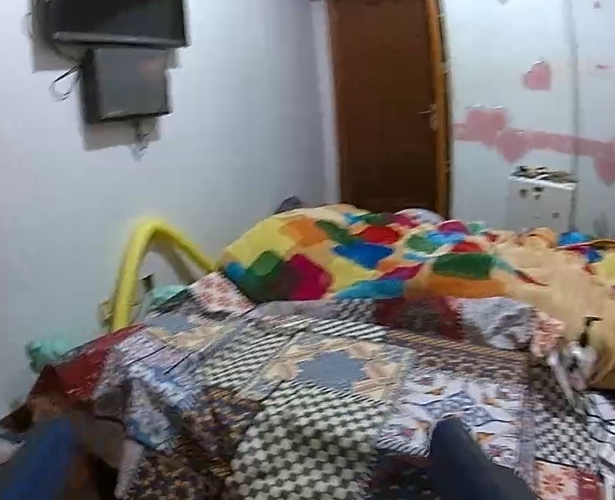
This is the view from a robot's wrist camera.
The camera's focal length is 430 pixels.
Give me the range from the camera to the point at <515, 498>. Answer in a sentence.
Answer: The estimated depth of the point at <515, 498> from the camera is 0.3 ft.
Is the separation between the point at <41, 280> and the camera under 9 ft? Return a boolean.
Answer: true
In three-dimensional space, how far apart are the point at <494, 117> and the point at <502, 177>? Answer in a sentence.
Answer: Measured in 3D, the distance from the point at <494, 117> to the point at <502, 177> is 1.2 ft.
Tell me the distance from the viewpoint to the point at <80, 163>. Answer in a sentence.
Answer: The point at <80, 163> is at a depth of 4.5 ft.
